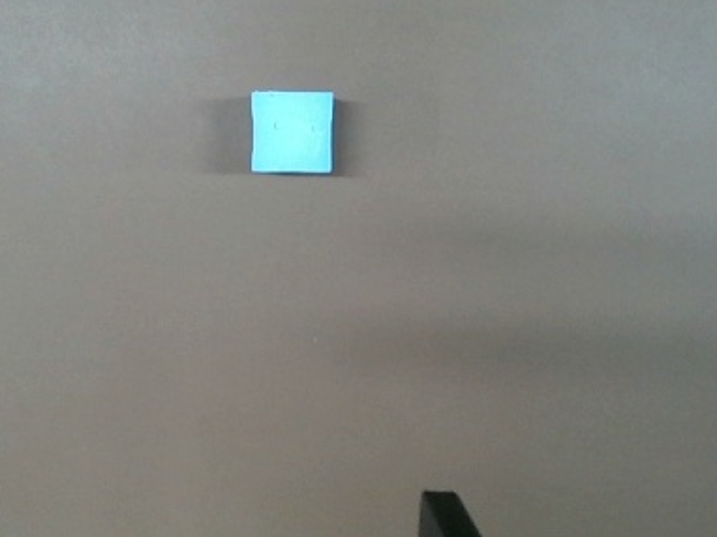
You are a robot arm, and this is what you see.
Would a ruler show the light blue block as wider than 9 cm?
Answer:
no
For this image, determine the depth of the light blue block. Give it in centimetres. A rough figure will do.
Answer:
55 cm
